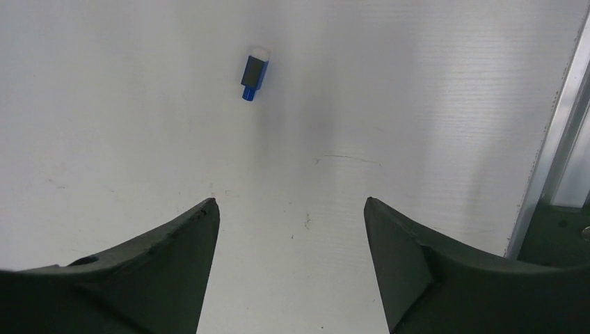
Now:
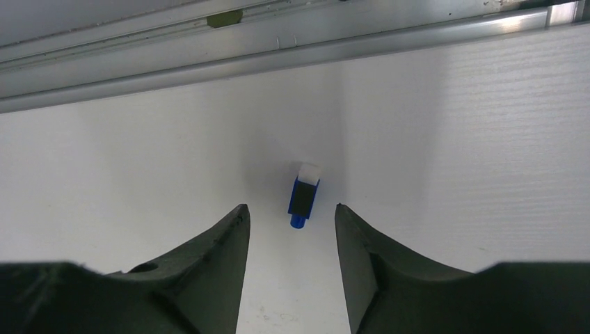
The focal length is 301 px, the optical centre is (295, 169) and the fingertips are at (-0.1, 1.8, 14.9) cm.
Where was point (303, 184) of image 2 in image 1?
[255, 59]
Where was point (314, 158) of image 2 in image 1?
[267, 41]
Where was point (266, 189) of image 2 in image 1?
[219, 61]
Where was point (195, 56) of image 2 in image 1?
out of view
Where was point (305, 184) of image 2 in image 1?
[257, 59]
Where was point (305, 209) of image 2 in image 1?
[256, 80]
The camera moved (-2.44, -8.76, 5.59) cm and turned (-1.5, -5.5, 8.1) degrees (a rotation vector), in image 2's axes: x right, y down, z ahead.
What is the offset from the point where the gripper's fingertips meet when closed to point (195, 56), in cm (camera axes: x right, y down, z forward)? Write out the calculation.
In image 1: out of view, so can't triangulate
Depth: about 17.9 cm
Right of the camera = (x - centre x) * depth / focal length = (195 - 295) * 17.9 / 301 = -5.9 cm
Down from the camera = (y - centre y) * depth / focal length = (56 - 169) * 17.9 / 301 = -6.7 cm
Offset = (right, down, depth) - fingertips = (-5.9, -6.7, 17.9) - (-0.1, 1.8, 14.9) = (-5.8, -8.5, 3.0) cm
Would closing now pinch that exact spot? no
